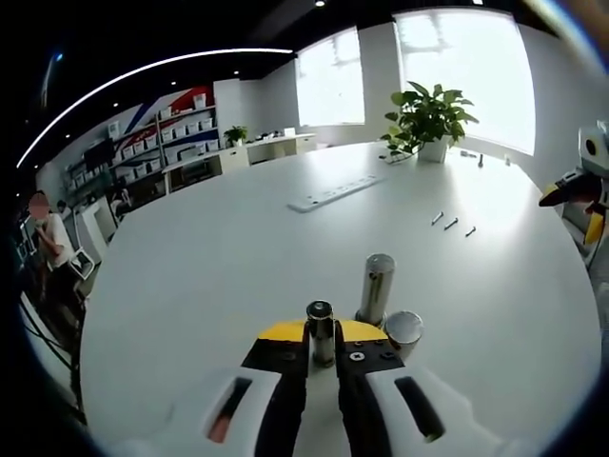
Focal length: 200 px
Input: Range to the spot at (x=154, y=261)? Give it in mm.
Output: About 249 millimetres.
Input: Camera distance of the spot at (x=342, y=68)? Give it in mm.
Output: About 2540 millimetres.
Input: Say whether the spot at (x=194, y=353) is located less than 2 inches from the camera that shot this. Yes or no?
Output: No.
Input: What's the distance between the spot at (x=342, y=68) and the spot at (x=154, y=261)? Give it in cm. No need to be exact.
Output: About 368 centimetres.
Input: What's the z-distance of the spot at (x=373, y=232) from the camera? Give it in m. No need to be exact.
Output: About 0.28 metres.
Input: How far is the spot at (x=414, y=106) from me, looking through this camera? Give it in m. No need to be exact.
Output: About 0.64 metres.
